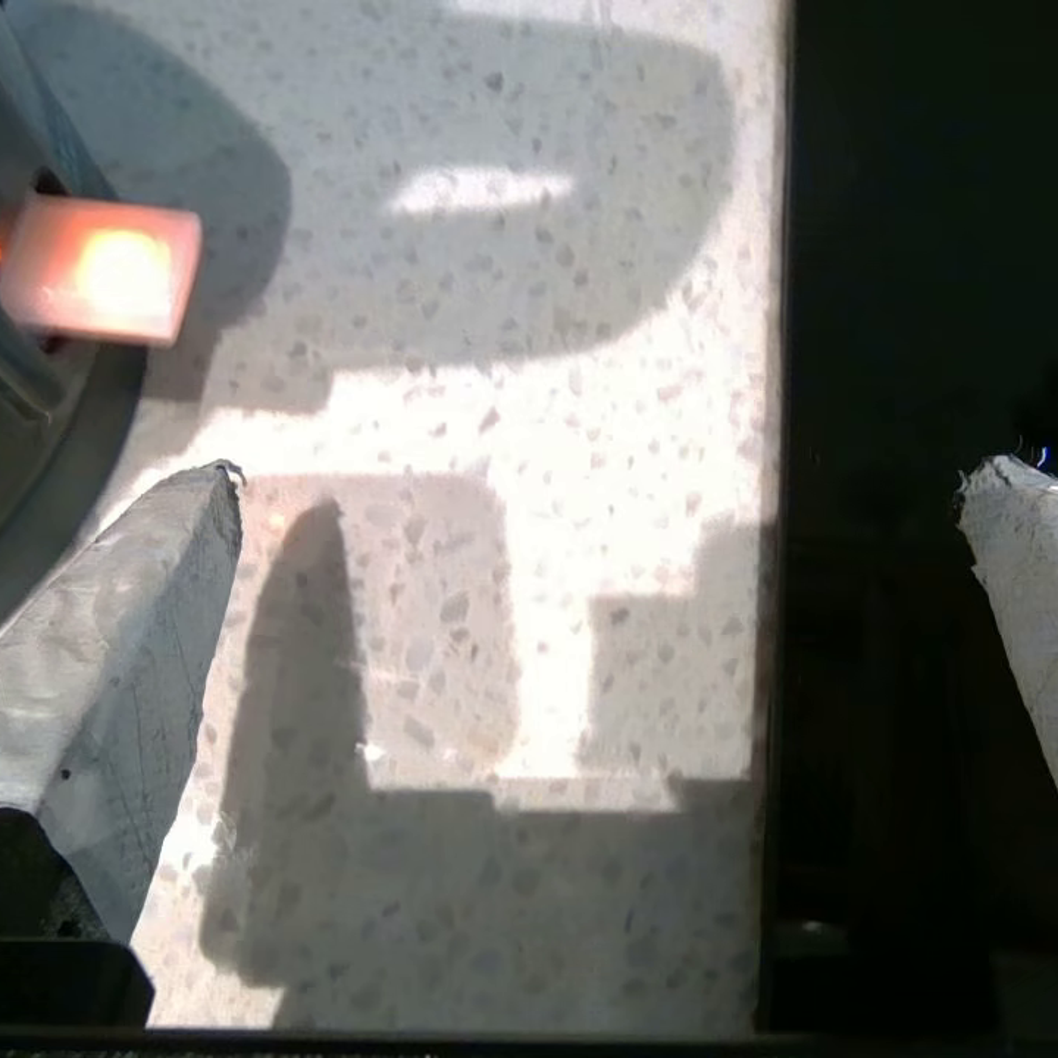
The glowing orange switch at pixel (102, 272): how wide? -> 2.5 cm
